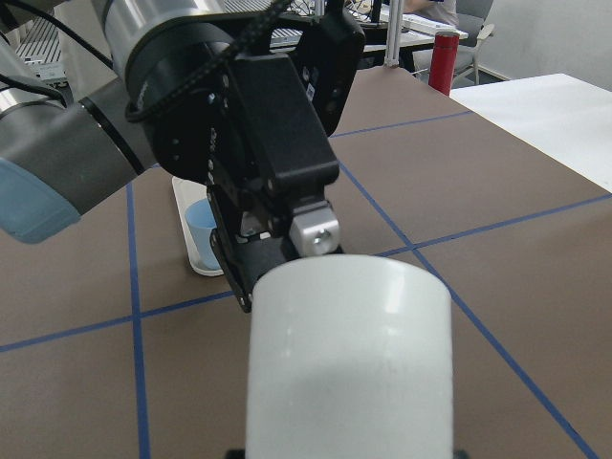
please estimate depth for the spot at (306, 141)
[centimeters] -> It's about 19.3 cm away.
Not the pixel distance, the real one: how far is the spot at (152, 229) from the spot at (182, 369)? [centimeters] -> About 28.8 cm.
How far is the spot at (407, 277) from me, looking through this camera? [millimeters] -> Approximately 131 mm.
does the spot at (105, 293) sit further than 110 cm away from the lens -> no
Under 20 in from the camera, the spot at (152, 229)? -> no
